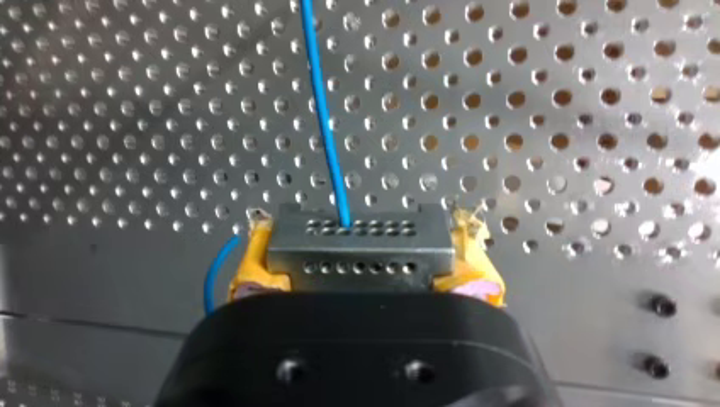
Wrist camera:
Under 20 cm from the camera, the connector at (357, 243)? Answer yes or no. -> yes
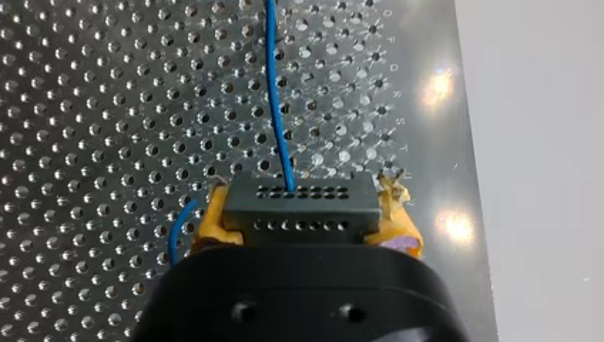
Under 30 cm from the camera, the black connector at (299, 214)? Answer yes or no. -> yes
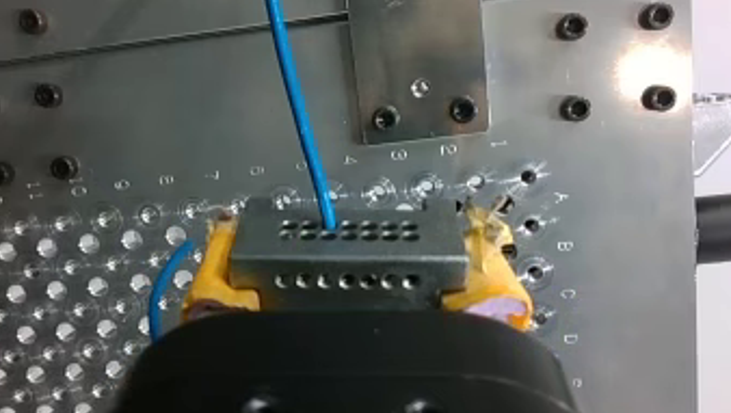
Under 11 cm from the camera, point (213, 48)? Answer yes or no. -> no
